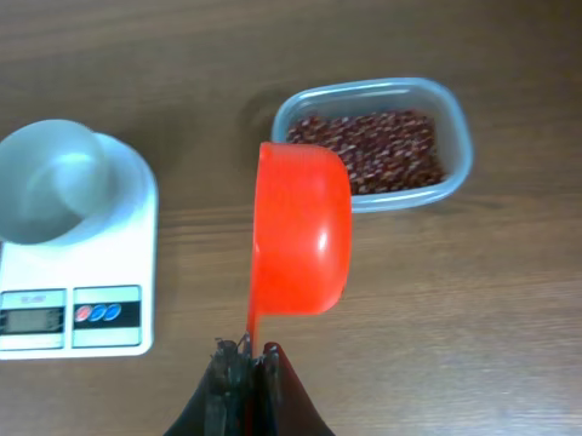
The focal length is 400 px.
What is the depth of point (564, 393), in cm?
32.4
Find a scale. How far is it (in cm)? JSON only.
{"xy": [74, 288], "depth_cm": 37.1}
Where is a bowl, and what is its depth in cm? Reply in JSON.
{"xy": [352, 98], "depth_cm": 36.2}
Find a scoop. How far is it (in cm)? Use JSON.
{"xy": [301, 256], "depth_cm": 9.5}
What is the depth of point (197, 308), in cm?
37.7
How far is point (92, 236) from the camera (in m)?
0.365
